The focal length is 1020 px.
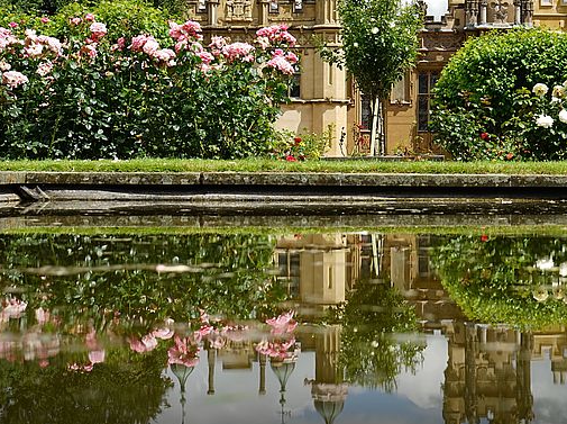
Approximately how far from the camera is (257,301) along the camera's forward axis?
440cm

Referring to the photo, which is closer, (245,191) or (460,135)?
(245,191)

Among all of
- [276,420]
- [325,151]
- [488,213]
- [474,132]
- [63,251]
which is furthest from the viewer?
[325,151]

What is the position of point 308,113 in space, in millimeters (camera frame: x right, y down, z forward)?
(947, -3788, 38864)

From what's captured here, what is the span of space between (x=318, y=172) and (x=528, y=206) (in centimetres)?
228

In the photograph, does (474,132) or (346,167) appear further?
(474,132)

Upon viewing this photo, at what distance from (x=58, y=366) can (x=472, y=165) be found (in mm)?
8884

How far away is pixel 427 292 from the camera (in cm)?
461

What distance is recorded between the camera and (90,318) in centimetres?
399

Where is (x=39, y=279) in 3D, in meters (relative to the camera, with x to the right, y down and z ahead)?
(-1.18, 0.32, 5.02)

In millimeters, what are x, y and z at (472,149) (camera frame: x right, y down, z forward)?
(2706, -901, 14422)

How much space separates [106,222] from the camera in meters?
8.33

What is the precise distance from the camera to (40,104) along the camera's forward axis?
1301cm

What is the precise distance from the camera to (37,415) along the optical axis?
2.66 meters

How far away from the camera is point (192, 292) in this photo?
15.1 feet

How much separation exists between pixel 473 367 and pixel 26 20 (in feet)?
69.7

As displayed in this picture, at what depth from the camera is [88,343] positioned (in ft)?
11.6

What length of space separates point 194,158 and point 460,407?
34.1 feet

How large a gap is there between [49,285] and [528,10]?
35.3m

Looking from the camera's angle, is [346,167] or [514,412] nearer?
[514,412]

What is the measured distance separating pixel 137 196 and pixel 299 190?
1.68 meters

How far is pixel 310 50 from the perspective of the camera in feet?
125

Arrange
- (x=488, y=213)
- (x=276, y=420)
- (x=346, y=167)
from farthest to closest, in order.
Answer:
(x=346, y=167)
(x=488, y=213)
(x=276, y=420)
